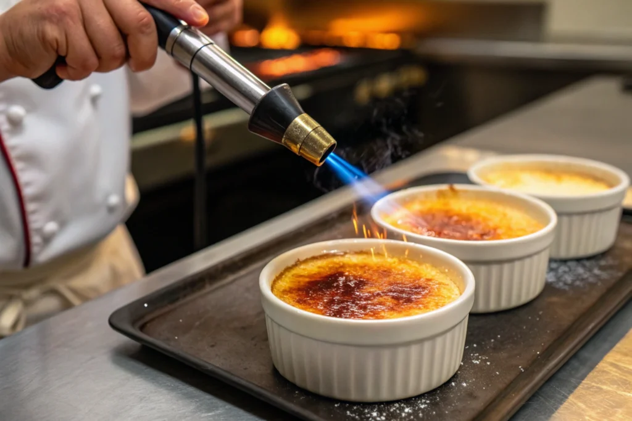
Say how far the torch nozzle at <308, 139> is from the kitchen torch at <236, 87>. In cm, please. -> approx. 4.7 cm
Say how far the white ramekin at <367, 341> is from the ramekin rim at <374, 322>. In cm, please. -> approx. 1.0 cm
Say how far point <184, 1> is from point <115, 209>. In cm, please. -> approx. 21.9 cm
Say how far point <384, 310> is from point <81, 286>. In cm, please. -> approx. 27.3 cm
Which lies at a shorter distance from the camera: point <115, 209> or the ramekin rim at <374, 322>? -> the ramekin rim at <374, 322>
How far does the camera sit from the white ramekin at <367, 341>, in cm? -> approx. 48.0 cm
